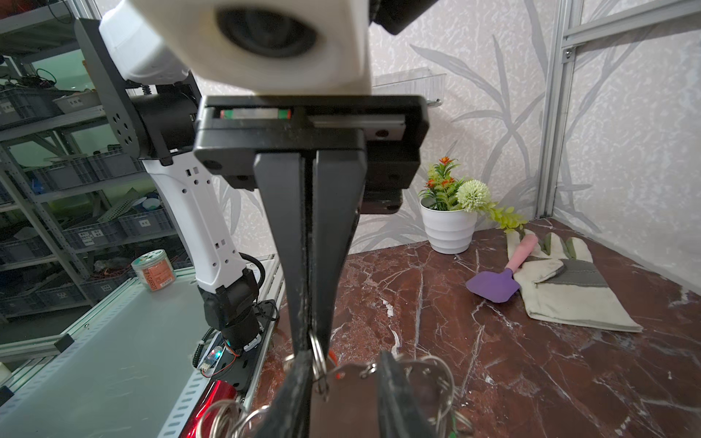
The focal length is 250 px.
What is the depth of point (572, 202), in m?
0.62
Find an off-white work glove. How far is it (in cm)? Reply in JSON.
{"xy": [566, 292], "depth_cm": 42.6}
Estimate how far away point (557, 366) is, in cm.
33.5
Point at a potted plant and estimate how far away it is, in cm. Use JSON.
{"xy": [454, 199], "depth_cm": 54.5}
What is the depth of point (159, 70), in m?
0.24
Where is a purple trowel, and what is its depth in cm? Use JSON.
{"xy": [495, 286], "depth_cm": 46.2}
